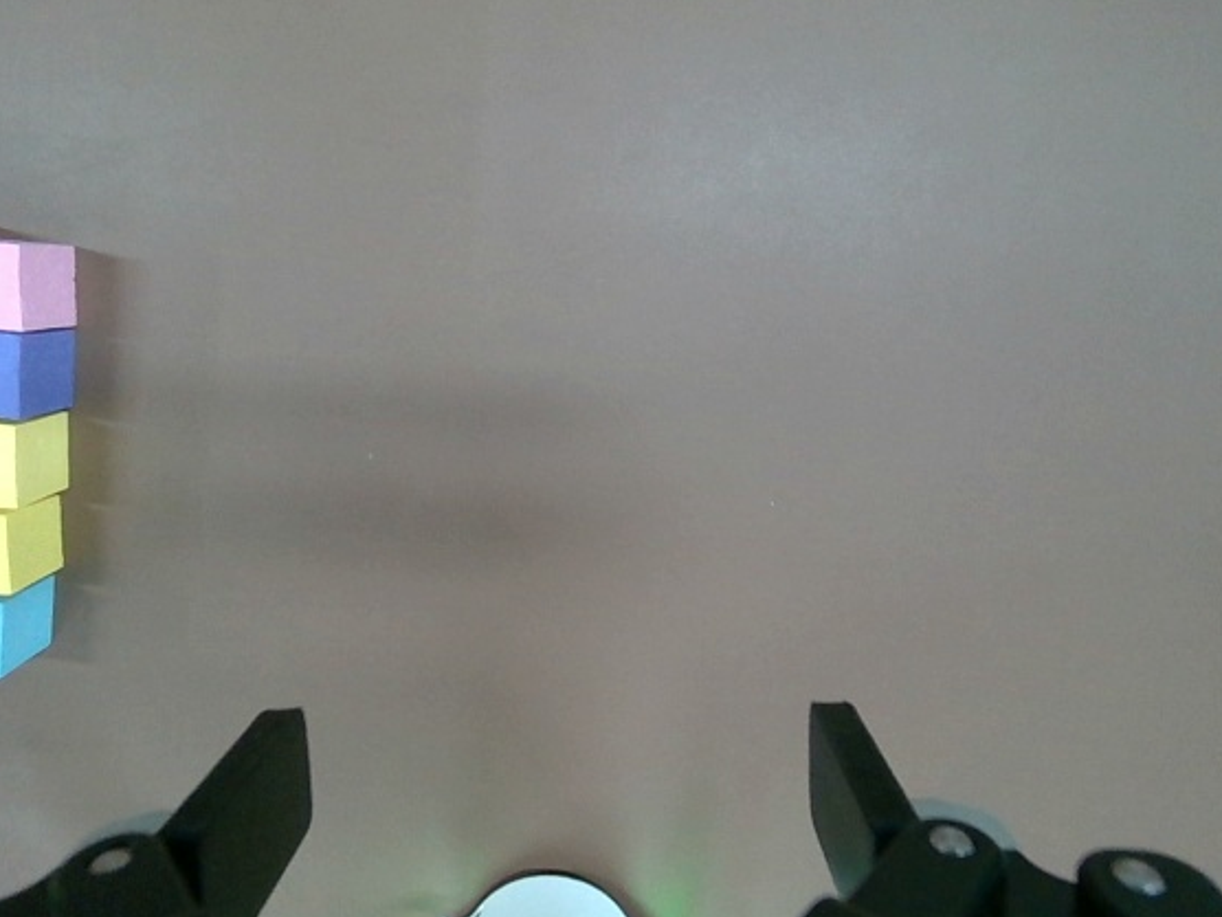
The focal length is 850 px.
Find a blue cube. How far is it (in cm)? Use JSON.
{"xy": [7, 374], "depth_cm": 58.6}
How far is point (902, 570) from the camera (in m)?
0.666
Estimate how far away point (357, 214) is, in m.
0.623
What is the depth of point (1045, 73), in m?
0.598
